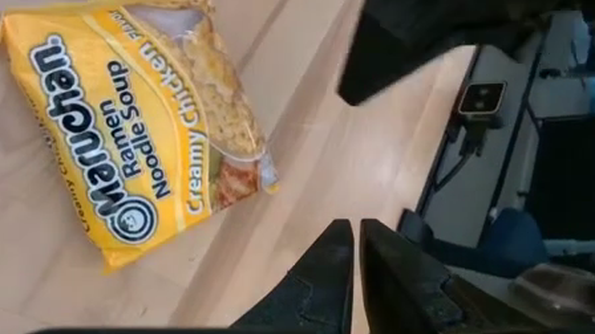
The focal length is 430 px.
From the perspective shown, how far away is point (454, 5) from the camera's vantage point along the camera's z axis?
167 millimetres

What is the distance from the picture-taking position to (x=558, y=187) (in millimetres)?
2410

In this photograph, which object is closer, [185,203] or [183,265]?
[185,203]

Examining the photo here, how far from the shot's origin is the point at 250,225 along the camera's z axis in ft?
0.963

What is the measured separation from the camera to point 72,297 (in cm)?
22.3

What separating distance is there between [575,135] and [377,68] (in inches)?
115.63

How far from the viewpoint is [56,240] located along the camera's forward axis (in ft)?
0.718

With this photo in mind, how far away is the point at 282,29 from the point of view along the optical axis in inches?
12.17

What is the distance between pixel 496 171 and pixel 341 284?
8.084 feet

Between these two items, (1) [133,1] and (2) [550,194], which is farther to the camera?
(2) [550,194]

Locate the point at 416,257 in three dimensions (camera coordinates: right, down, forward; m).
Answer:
(0.022, 0.017, 0.080)

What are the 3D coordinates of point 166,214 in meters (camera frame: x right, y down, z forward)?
(-0.066, 0.024, 0.221)

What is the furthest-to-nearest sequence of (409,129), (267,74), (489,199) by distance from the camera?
(489,199) → (409,129) → (267,74)

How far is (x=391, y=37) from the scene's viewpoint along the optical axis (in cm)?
17.9

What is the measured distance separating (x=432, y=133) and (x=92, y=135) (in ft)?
1.087

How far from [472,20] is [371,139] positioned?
0.200 meters

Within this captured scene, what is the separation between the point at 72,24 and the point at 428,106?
332 mm

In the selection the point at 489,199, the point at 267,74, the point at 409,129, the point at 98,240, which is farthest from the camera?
the point at 489,199

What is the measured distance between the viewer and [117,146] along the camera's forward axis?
0.206 metres

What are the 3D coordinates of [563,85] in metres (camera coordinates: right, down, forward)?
(1.906, -0.585, 2.967)

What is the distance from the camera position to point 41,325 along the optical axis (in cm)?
21.5

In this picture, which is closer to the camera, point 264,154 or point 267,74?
point 264,154

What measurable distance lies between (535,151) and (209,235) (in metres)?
2.858
